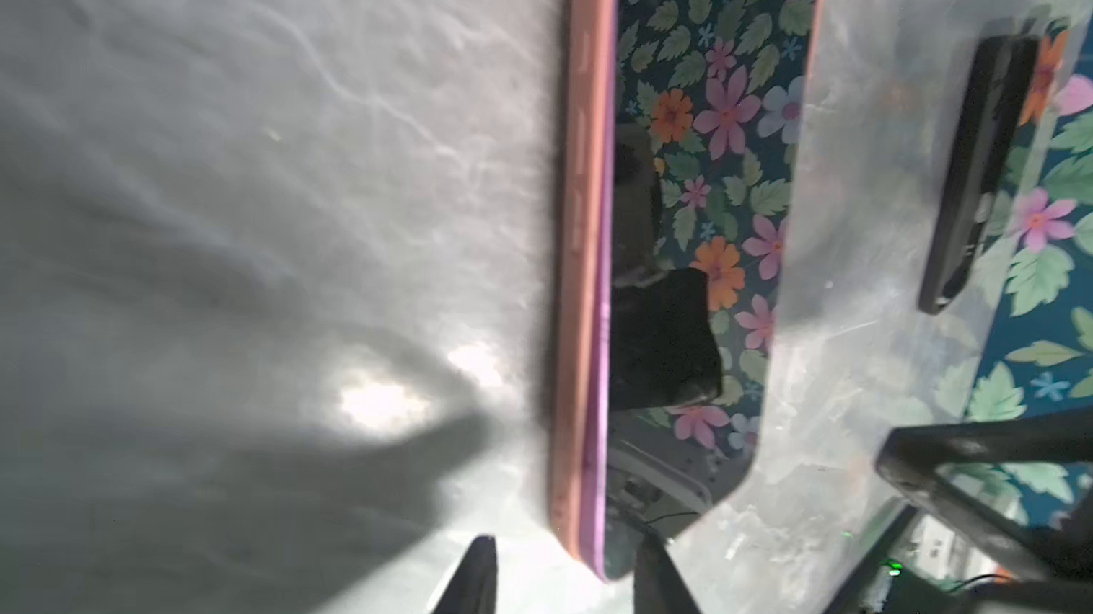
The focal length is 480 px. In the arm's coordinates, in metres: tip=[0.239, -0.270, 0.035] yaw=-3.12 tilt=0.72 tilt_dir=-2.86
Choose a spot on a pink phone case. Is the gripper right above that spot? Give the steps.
Pink phone case: pixel (584, 227)
Spot straight below the gripper: (498, 501)
Gap right in the picture ≈ 0.013 m
Gap up in the picture ≈ 0.060 m
Picture right, in the arm's axes = (cos(yaw), sin(yaw)) = (cos(-3.12), sin(-3.12)) = (-1.000, -0.022)
Picture up, in the arm's axes = (-sin(yaw), cos(yaw)) = (0.022, -1.000)
Move = gap right × picture right + gap up × picture up = 0.013 × (-1.000, -0.022) + 0.060 × (0.022, -1.000) = (-0.012, -0.060) m
New position = tip + move = (0.239, -0.270) + (-0.012, -0.060) = (0.227, -0.330) m
Distance to move = √((-0.012)² + (-0.060)²) = 0.061 m
Lined up (within 0.02 m)? 0.061 ≥ 0.02, so no
